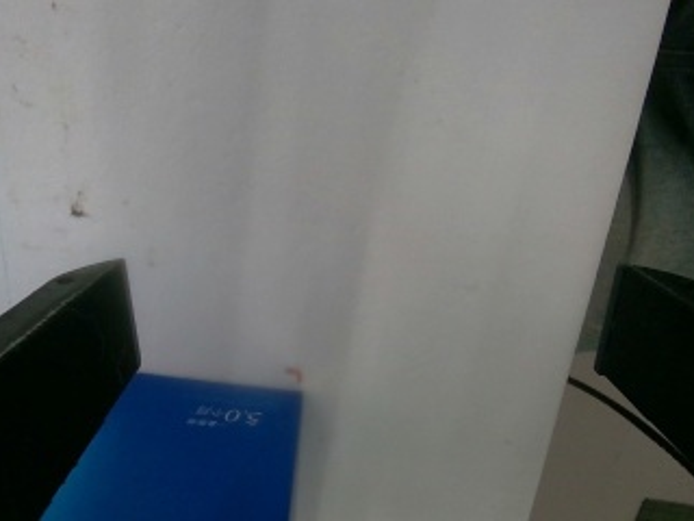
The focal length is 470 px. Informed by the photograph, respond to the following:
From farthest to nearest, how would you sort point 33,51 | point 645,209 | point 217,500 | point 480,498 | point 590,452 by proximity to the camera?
1. point 590,452
2. point 645,209
3. point 480,498
4. point 33,51
5. point 217,500

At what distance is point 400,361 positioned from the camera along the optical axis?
0.252 meters

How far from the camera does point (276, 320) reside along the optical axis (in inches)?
9.54

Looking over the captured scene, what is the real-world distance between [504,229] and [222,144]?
0.140 m

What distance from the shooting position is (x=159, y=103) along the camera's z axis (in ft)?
0.684

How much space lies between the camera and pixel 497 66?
0.209 meters

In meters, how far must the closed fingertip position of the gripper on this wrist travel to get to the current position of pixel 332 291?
0.125

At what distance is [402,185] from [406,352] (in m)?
0.088

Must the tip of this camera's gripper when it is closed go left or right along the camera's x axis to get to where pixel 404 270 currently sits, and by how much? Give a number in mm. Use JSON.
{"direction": "right", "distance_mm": 25}

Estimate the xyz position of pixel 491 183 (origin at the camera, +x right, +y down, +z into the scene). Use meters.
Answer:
(0.067, -0.036, 0.225)

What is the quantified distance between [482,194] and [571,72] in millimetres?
63

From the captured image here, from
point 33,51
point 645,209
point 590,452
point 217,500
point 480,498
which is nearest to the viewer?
point 217,500

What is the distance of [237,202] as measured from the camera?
223 millimetres

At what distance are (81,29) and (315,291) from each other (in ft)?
0.522

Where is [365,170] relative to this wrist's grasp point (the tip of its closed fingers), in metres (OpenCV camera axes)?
(0.006, -0.050, 0.107)

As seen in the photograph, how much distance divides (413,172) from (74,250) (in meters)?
0.171

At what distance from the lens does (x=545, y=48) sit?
0.682 feet

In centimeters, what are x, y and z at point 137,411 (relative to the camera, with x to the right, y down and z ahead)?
(-10.1, 7.3, 22.0)

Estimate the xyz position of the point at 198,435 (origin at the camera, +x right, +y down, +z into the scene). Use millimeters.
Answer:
(-67, 79, 209)

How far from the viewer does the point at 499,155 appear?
22.1 centimetres

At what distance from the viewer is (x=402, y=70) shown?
208 millimetres

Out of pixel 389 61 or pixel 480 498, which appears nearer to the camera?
pixel 389 61

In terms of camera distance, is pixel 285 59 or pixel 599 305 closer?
pixel 285 59

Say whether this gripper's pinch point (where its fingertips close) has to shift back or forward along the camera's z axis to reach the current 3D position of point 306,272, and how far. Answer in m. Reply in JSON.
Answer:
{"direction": "forward", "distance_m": 0.121}

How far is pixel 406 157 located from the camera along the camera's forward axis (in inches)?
8.66

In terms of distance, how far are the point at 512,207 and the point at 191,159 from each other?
15.3 centimetres
